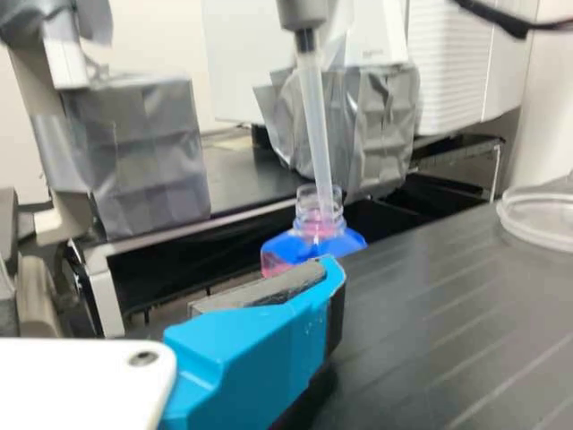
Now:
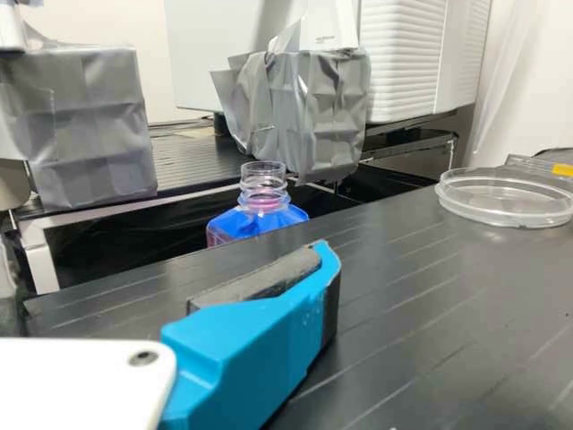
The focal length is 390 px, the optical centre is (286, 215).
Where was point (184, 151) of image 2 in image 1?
[227, 167]
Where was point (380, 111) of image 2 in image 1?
[428, 123]
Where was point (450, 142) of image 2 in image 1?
[497, 148]
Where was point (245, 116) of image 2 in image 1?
[288, 131]
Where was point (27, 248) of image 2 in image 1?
[91, 275]
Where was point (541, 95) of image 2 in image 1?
out of view
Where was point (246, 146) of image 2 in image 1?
[289, 161]
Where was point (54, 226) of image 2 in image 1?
[116, 253]
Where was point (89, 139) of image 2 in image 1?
[149, 168]
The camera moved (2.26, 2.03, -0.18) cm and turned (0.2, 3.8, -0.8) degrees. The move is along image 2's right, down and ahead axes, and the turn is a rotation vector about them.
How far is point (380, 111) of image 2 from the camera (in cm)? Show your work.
In image 1: (428, 123)
Lens distortion: small
Corrected for the turn = (428, 123) rotated by (-0.2, -3.8, 0.8) degrees = (400, 128)
Disparity in x = 400 - 380 = 20 px
Pixels from centre = 400 - 286 = 114 px
Depth = (focal length * move right - pixels from centre * move ahead) / disparity = (390 * 2.26 - 114 * (-0.18)) / 20 = (881.4 - (-20.52)) / 20 = 901.92 / 20 = 45.1 cm
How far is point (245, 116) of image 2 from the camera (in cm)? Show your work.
In image 1: (288, 131)
Lens distortion: small
Corrected for the turn = (288, 131) rotated by (-0.2, -3.8, 0.8) degrees = (263, 132)
Disparity in x = 263 - 245 = 18 px
Pixels from centre = 263 - 286 = -23 px
Depth = (focal length * move right - pixels from centre * move ahead) / disparity = (390 * 2.26 - (-23) * (-0.18)) / 18 = (881.4 - 4.14) / 18 = 877.26 / 18 = 48.7 cm
